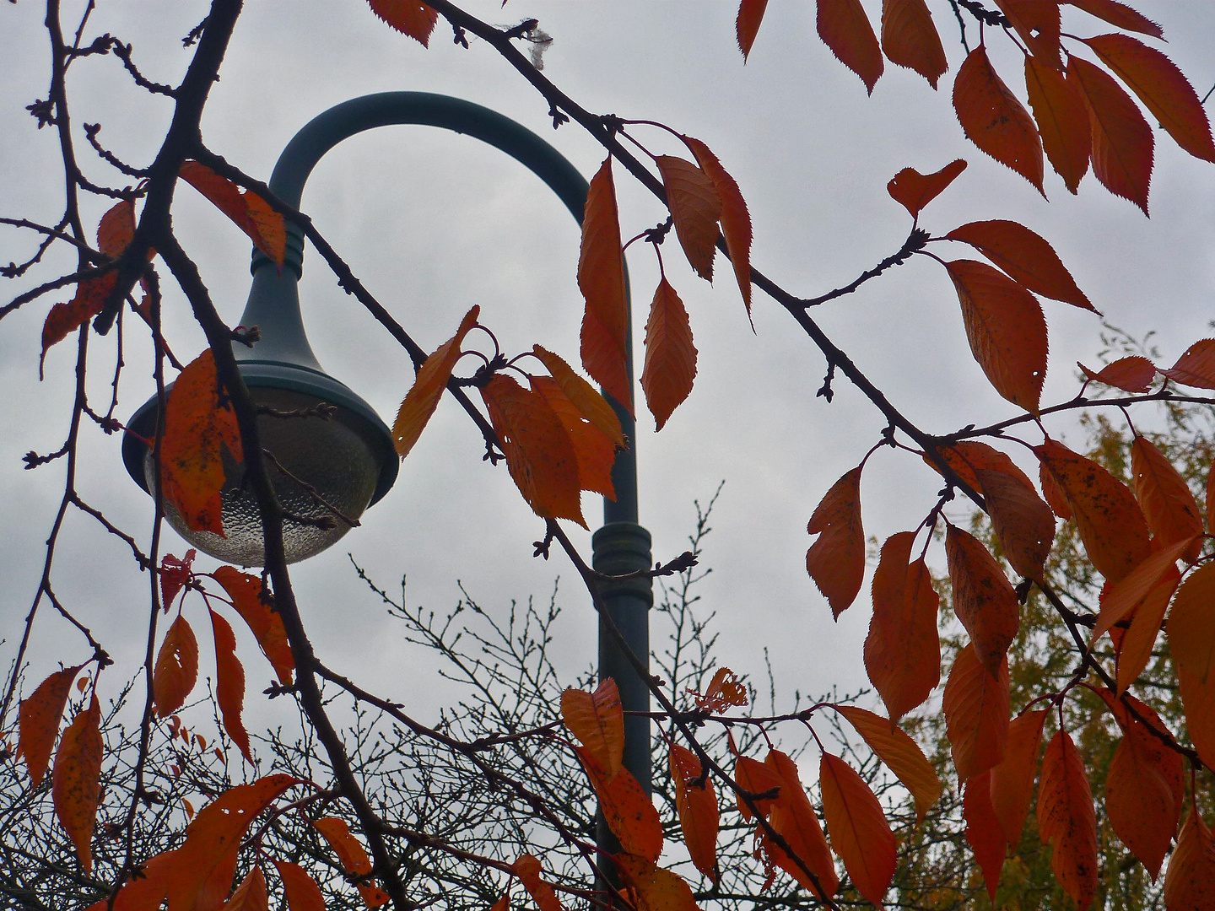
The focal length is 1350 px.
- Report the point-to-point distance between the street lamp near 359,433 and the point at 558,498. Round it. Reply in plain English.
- Somewhere around 1.2 m.
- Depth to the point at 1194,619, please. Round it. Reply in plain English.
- I'd estimate 1.1 m.
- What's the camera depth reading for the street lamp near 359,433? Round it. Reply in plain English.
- 2.4 m from the camera.
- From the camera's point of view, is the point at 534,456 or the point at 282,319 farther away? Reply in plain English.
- It would be the point at 282,319.
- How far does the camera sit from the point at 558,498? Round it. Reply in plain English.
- The depth is 1.3 m.
